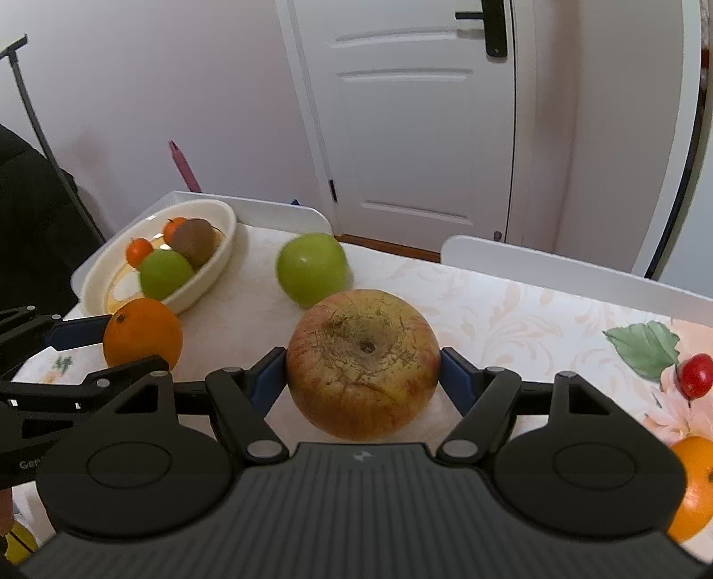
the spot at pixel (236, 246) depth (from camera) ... 31 centimetres
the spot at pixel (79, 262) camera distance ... 47 centimetres
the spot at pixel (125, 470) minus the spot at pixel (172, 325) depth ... -12 centimetres
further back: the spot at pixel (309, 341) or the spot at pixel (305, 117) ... the spot at pixel (305, 117)
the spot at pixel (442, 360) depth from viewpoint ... 13 centimetres
